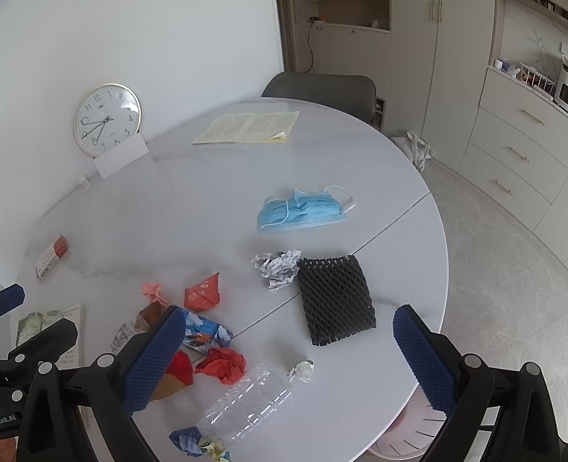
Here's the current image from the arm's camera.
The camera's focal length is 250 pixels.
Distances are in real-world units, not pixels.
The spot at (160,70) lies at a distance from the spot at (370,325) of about 93 cm.
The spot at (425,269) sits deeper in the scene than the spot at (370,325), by 6 cm.
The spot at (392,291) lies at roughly 36 cm from the camera.
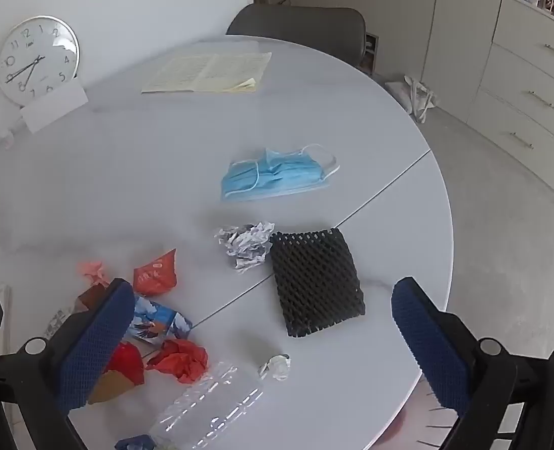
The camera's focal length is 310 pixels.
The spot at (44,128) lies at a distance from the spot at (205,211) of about 60 cm.
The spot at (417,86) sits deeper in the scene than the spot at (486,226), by 47 cm.
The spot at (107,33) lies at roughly 66 cm from the camera.
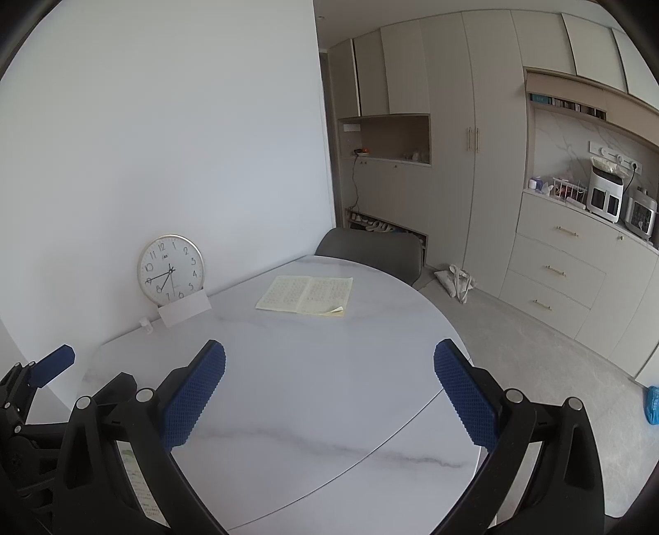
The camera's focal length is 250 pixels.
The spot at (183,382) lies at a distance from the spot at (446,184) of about 211 cm.
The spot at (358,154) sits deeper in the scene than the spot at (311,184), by 157 cm.
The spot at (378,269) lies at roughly 101 cm from the camera.
